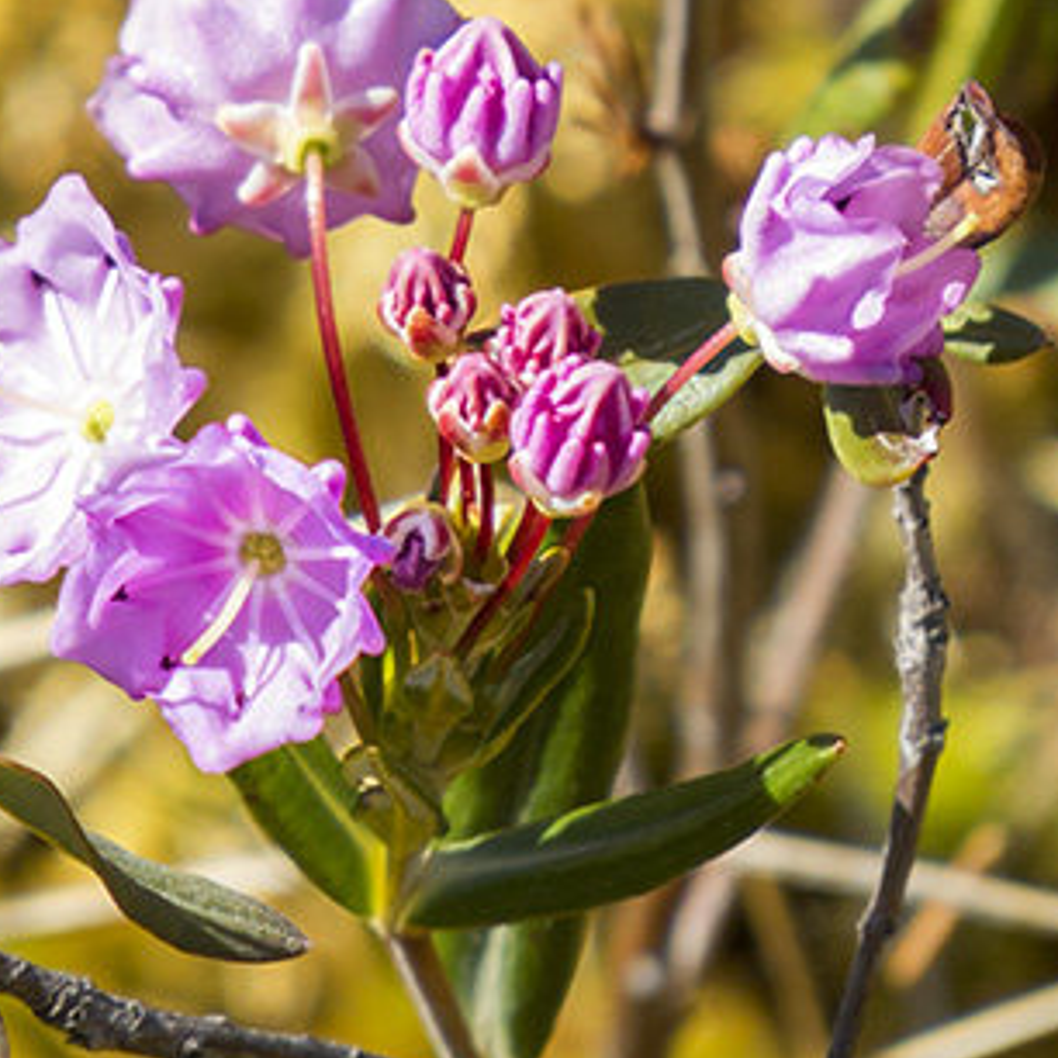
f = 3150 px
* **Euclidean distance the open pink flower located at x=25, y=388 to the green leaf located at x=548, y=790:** 3.2 cm
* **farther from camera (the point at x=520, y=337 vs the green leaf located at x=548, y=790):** The green leaf located at x=548, y=790
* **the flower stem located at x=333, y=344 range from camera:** 12.5 cm
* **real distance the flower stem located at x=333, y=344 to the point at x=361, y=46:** 1.5 cm
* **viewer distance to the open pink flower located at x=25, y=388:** 13.3 cm
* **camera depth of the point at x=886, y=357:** 12.0 cm
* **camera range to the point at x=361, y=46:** 13.4 cm
